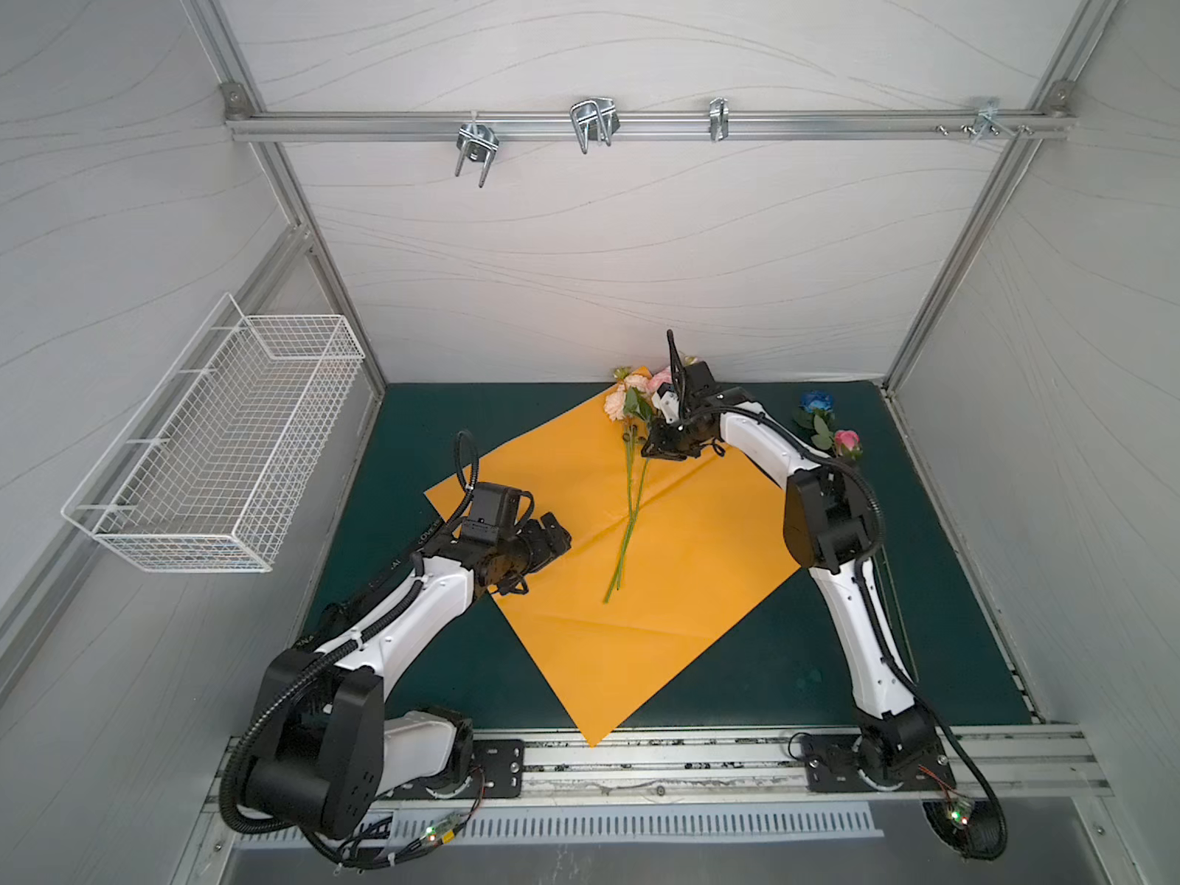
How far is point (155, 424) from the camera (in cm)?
63.8
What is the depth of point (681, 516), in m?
1.073
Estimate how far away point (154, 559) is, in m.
0.583
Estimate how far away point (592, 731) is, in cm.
78.6
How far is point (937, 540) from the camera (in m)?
0.998
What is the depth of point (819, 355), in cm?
122.2
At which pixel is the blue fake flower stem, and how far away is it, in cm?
(816, 414), 114.7 cm
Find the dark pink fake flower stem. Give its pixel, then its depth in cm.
(848, 442), 108.7 cm
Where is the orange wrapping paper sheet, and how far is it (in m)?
(661, 552), 1.033 m
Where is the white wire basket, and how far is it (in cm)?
(210, 470), 69.6 cm
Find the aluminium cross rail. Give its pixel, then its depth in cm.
(584, 122), 78.4 cm
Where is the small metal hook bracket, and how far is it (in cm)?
(720, 125), 79.8 cm
